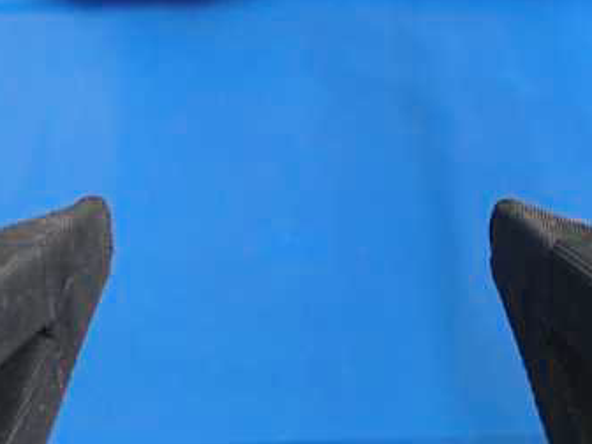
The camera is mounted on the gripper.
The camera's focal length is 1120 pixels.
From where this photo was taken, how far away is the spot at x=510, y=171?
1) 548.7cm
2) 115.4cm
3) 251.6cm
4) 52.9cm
4)
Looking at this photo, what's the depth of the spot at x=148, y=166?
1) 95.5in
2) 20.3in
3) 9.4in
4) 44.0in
2)
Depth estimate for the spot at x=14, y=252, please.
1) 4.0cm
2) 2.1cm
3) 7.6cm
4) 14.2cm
4)
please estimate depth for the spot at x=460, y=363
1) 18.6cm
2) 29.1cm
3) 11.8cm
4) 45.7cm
4)
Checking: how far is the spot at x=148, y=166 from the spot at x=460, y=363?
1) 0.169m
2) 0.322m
1)
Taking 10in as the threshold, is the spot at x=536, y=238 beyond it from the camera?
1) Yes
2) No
2)
